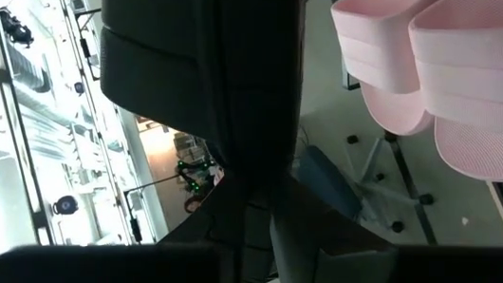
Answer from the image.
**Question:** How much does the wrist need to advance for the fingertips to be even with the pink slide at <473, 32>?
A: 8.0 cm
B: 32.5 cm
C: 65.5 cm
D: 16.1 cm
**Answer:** A

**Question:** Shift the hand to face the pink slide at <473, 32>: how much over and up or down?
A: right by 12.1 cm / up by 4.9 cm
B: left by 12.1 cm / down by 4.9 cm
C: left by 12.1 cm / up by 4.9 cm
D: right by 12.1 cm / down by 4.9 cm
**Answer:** A

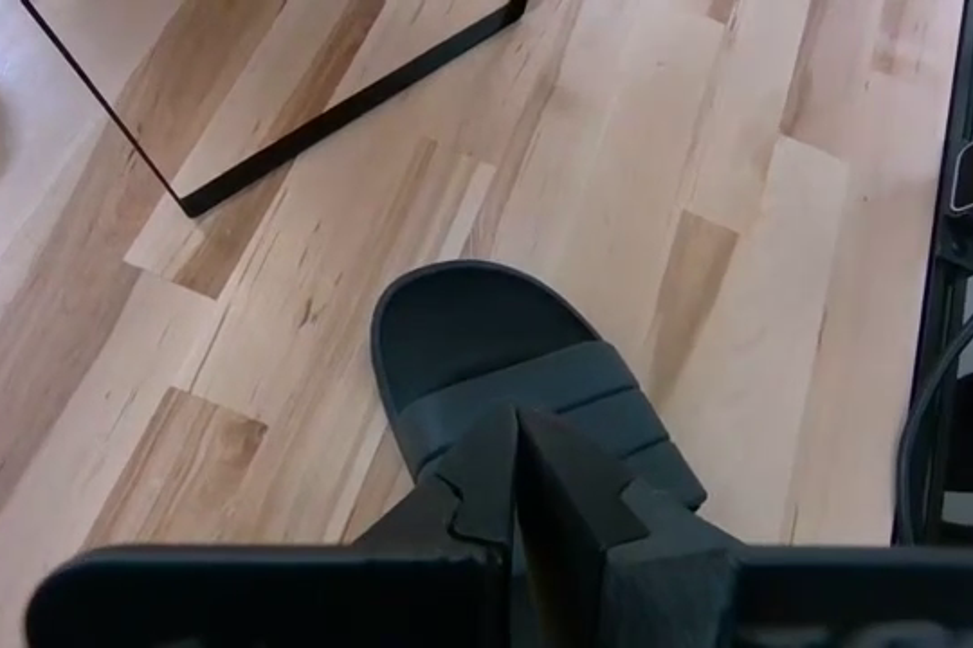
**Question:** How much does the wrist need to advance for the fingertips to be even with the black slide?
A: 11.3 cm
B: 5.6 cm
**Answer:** A

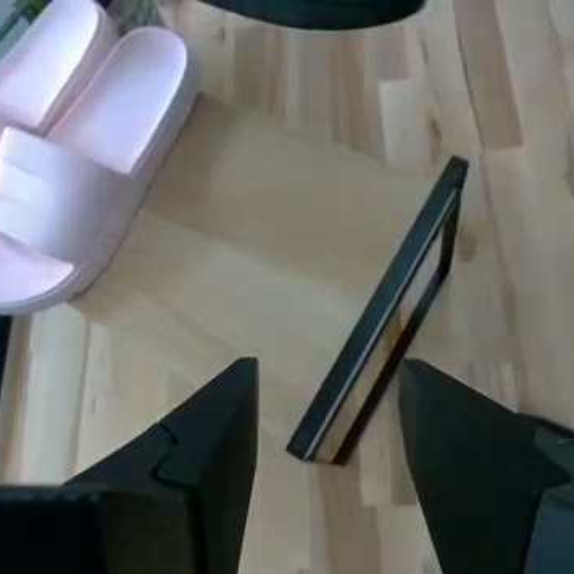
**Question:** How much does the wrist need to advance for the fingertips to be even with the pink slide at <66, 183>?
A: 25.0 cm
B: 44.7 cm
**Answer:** A

